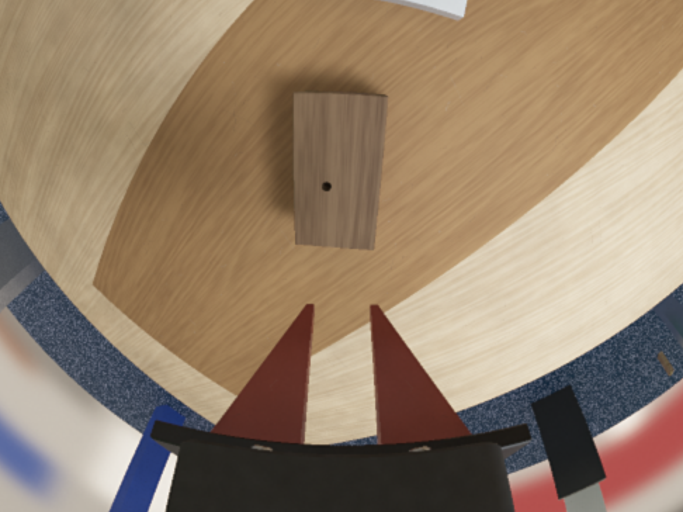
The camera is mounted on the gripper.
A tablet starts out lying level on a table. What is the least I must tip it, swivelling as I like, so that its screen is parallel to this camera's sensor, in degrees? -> 32
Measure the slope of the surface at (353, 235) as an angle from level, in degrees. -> 0
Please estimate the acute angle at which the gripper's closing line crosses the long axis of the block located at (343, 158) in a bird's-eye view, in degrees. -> 88
